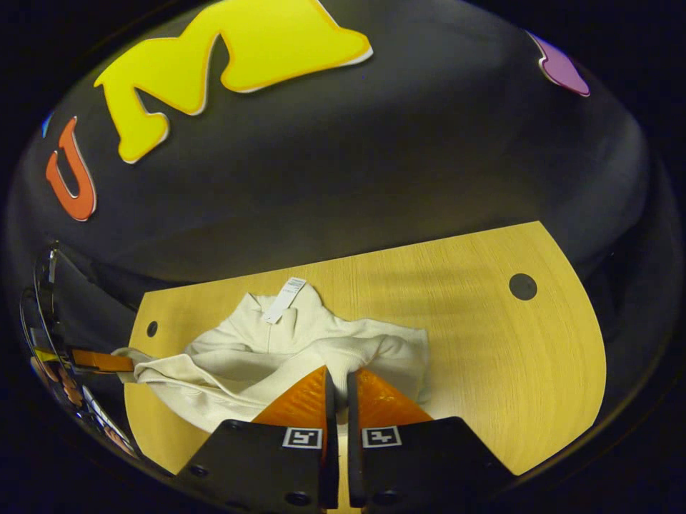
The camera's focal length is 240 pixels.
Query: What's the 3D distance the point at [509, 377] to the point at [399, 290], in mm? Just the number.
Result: 241
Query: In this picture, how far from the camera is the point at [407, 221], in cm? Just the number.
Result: 35.2
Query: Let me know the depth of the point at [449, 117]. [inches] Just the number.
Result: 7.7
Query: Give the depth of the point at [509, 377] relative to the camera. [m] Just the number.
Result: 0.214
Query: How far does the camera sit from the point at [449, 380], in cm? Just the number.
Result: 24.3
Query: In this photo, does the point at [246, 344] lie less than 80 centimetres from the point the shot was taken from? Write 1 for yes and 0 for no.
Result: 1
